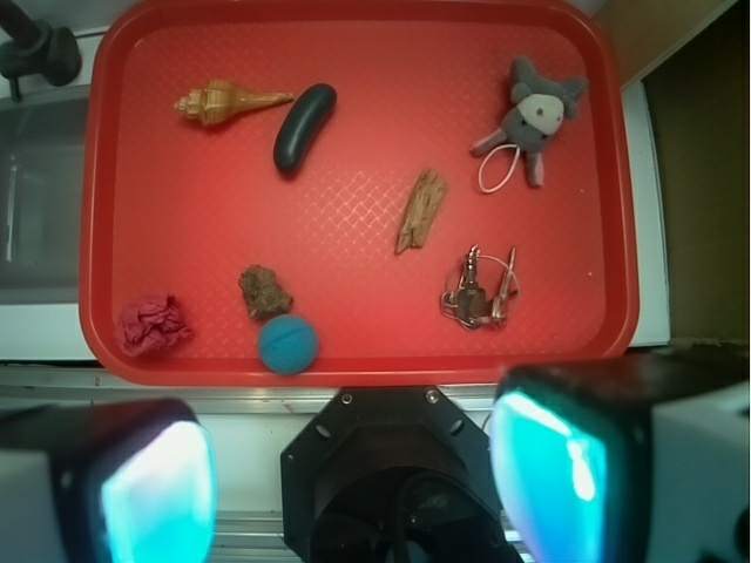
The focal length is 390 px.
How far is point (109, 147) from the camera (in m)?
0.275
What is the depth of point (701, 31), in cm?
21.3
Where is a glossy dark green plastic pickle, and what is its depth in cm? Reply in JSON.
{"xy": [305, 127], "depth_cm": 26.3}
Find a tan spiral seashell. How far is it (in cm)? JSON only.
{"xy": [229, 106], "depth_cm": 26.7}
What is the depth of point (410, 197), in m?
0.285
